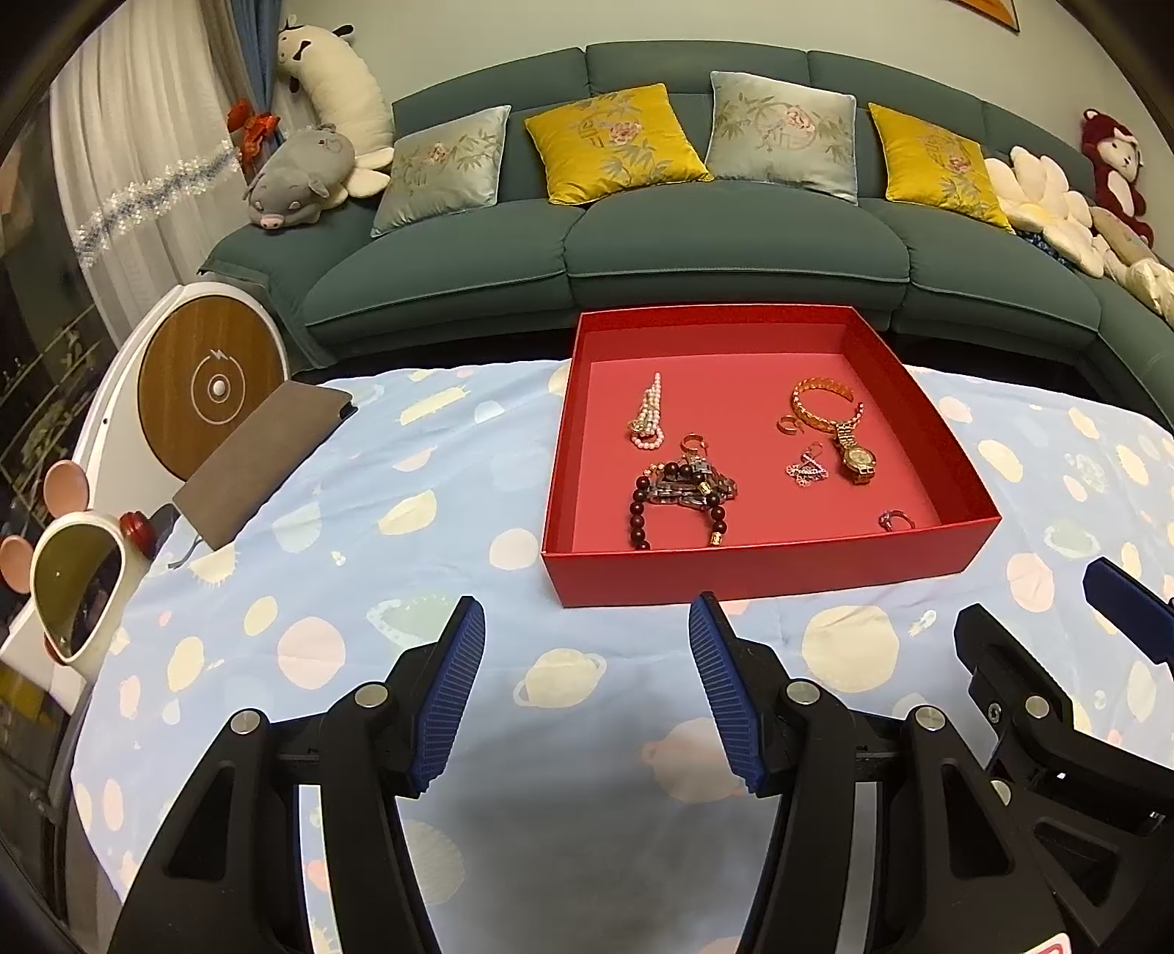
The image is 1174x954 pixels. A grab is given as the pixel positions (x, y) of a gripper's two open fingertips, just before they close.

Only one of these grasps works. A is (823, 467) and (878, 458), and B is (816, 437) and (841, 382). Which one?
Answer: A

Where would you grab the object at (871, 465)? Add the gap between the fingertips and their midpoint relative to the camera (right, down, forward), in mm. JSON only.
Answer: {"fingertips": [[805, 435], [883, 454]], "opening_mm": 59, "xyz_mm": [176, -33, 278]}

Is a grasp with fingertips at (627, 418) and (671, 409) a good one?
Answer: Yes

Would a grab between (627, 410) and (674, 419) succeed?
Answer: Yes

